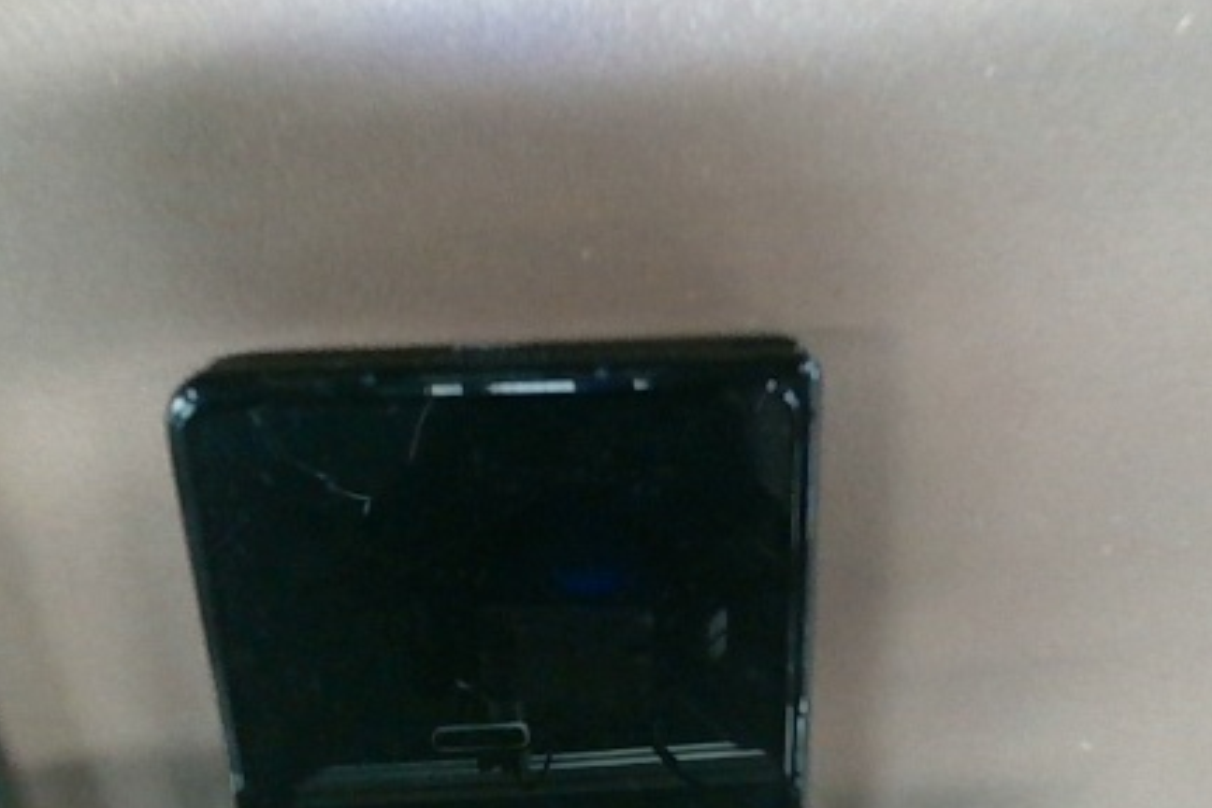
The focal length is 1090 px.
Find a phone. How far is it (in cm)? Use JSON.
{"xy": [503, 573], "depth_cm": 11.5}
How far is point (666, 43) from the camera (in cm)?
11.3
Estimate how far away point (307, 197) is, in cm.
11.9
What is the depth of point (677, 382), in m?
0.108
